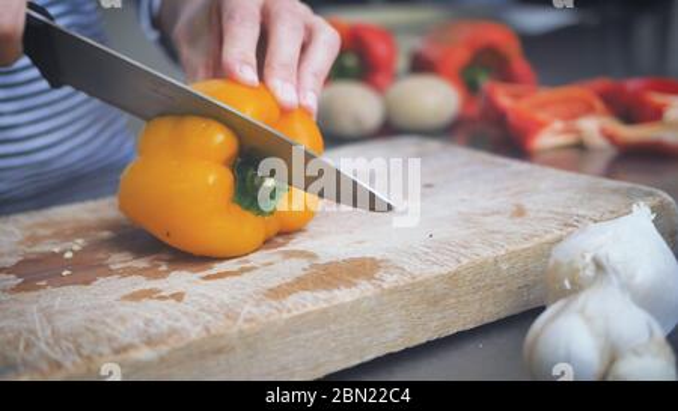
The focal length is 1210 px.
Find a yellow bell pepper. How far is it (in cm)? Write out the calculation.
Position in the image: (214, 178)
Edges: (122, 211), (321, 140)
Span in the image = √((321 - 122)² + (211 - 140)²) = 211 px
True span ≈ 8.9 cm
Depth = focal length · true span / span in the image = 1210 · 8.9 / 211 = 51.0 cm
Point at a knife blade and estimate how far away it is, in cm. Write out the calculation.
Position in the image: (172, 100)
Edges: (24, 33), (392, 208)
Span in the image = √((392 - 24)² + (208 - 33)²) = 407 px
True span ≈ 17.0 cm
Depth = focal length · true span / span in the image = 1210 · 17.0 / 407 = 50.5 cm
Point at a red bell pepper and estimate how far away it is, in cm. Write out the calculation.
Position in the image: (473, 57)
Edges: (415, 53), (531, 66)
Span in the image = √((531 - 415)² + (66 - 53)²) = 117 px
True span ≈ 8.8 cm
Depth = focal length · true span / span in the image = 1210 · 8.8 / 117 = 91.0 cm
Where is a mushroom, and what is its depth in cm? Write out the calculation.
Position in the image: (422, 103)
Edges: (386, 106), (458, 101)
Span in the image = √((458 - 386)² + (106 - 101)²) = 72 px
True span ≈ 4.8 cm
Depth = focal length · true span / span in the image = 1210 · 4.8 / 72 = 80.7 cm
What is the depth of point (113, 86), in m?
0.512
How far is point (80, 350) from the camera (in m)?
0.430
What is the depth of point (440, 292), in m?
0.477
